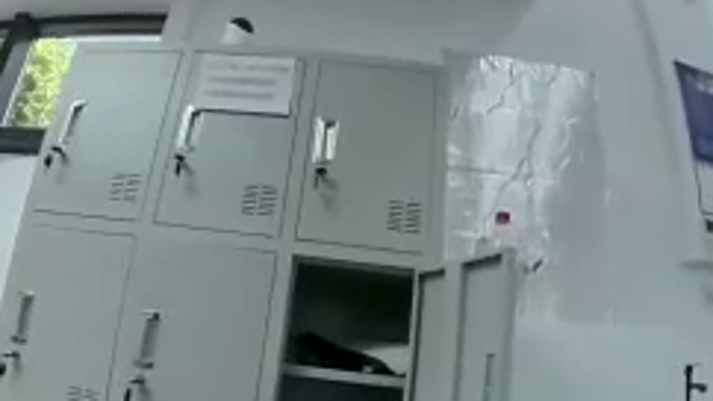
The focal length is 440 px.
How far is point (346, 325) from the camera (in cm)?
113.9
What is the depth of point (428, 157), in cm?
89.0
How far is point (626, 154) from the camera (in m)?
1.365
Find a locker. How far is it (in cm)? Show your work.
Pixel: (366, 193)
Endpoints: (309, 148), (435, 163)
Apparent size = √((435 − 309)² + (163 − 148)²) = 127 px
True size ≈ 26.2 cm
Depth = focal length × true size ÷ apparent size = 440 × 26.2 ÷ 127 = 90.8 cm
